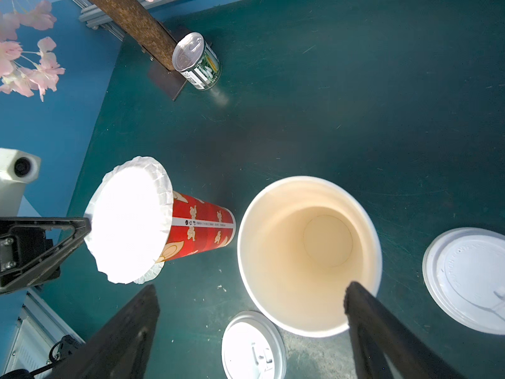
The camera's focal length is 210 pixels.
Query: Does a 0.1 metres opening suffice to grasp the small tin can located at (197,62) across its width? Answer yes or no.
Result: yes
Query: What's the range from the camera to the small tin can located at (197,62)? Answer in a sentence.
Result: I'd estimate 0.382 metres.
